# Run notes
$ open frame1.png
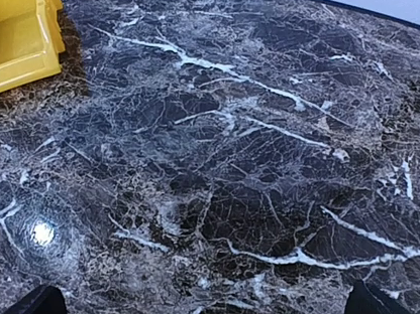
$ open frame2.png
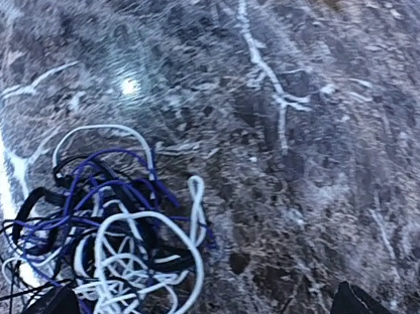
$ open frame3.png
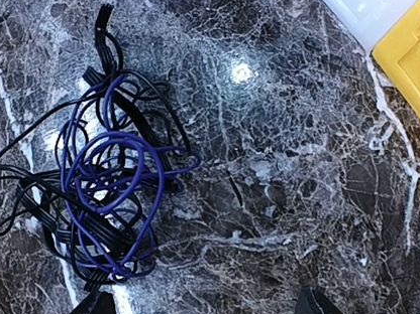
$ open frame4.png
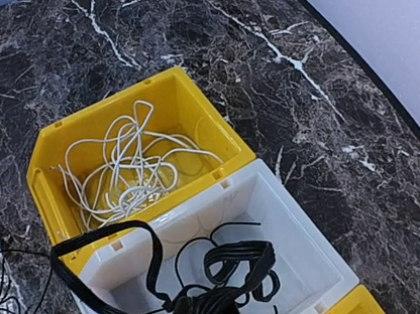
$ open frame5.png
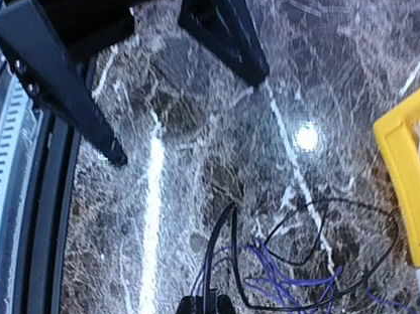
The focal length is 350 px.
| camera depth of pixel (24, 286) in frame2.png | 8.3 in |
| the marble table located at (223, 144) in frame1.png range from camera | 12.4 in |
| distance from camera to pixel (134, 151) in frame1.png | 12.4 in |
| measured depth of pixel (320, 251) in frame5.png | 10.2 in |
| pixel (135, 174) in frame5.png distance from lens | 12.4 in |
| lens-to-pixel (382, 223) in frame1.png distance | 10.8 in |
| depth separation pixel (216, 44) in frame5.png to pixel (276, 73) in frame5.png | 5.9 in |
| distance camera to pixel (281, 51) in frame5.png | 13.1 in |
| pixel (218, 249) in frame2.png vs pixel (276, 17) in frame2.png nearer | pixel (218, 249) in frame2.png |
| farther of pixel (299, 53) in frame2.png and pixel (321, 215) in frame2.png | pixel (299, 53) in frame2.png |
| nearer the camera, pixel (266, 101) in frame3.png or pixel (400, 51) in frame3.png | pixel (400, 51) in frame3.png |
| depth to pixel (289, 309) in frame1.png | 9.8 in |
